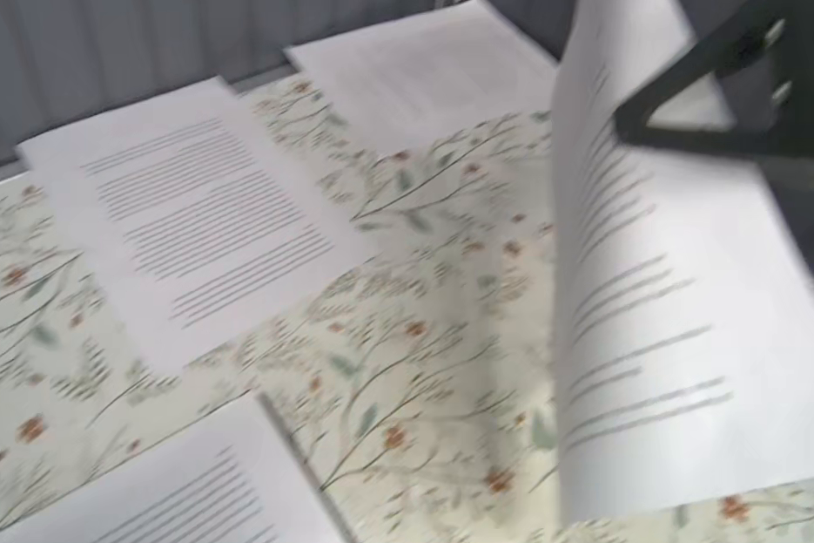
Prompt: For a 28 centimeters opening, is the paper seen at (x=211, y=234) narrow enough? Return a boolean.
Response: True

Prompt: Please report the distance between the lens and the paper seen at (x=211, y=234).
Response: It's roughly 512 millimeters from the lens.

